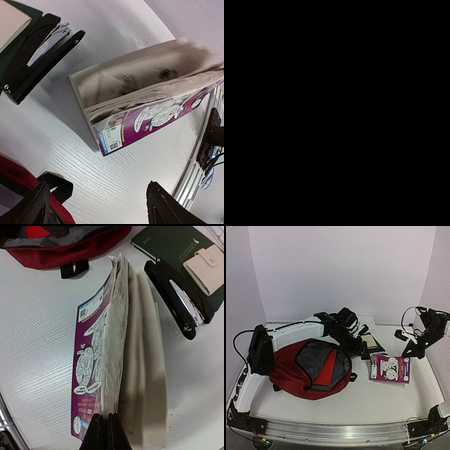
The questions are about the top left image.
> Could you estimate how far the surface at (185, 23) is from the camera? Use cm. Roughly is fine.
38 cm
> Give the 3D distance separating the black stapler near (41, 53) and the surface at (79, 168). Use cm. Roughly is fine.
18 cm
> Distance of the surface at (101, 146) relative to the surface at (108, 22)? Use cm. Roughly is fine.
25 cm
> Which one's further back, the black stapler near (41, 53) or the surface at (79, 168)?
the surface at (79, 168)
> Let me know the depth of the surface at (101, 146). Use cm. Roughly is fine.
21 cm
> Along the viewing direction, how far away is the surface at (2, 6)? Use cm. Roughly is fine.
16 cm
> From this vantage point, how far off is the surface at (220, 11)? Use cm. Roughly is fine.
29 cm
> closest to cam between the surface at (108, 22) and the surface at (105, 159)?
the surface at (105, 159)
